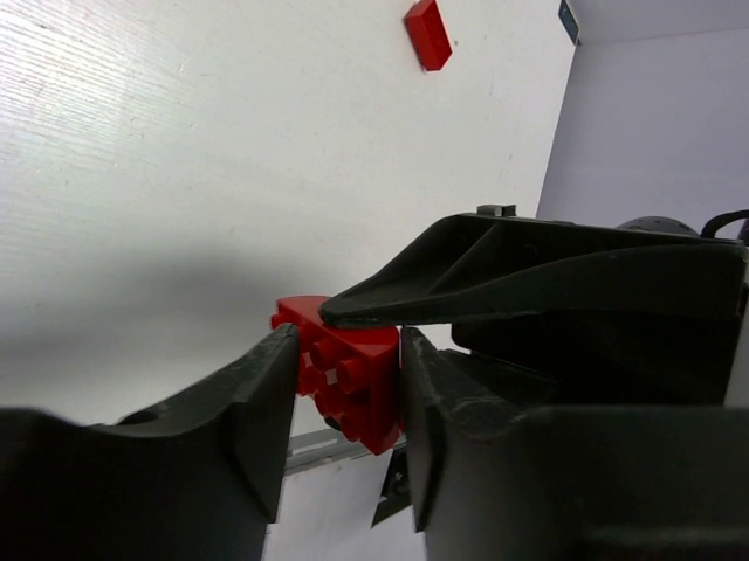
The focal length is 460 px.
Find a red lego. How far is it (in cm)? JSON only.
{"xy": [425, 26], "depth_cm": 47.2}
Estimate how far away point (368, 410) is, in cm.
13.6
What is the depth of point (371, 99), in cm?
46.6
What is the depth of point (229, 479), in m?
0.075
